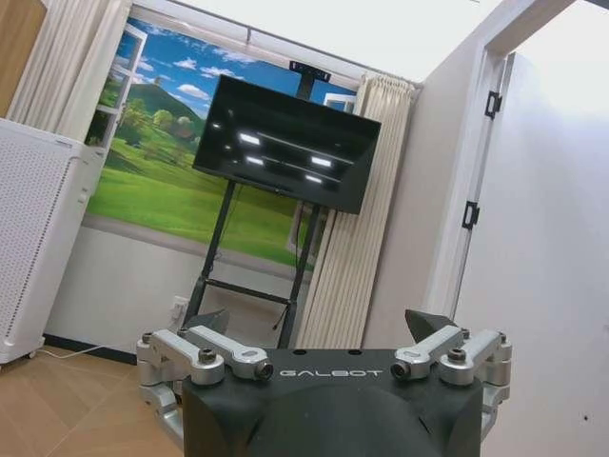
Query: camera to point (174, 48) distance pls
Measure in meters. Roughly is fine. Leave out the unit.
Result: 2.27
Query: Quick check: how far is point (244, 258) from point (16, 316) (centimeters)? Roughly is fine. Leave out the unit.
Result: 111
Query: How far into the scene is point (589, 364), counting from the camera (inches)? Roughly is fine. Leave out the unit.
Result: 68
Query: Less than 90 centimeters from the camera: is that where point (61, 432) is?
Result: no
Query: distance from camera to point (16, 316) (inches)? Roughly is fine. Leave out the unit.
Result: 62
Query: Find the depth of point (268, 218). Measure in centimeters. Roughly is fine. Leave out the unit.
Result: 227
